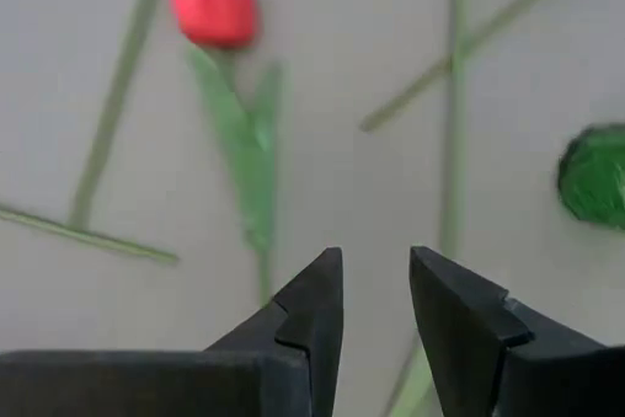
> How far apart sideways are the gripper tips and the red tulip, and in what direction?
Left 68 millimetres.
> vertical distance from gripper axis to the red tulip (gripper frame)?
Up 76 millimetres.
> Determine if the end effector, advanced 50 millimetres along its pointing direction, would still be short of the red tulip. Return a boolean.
True
